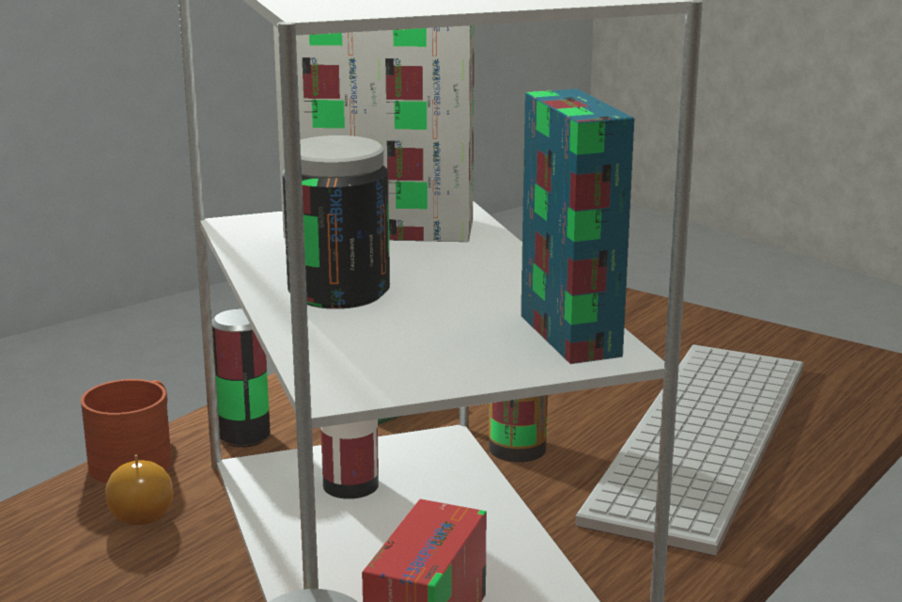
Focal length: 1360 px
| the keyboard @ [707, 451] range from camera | 1.3 meters |
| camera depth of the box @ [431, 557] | 1.0 meters |
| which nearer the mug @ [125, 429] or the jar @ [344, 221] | the jar |
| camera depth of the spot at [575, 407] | 1.5 meters |
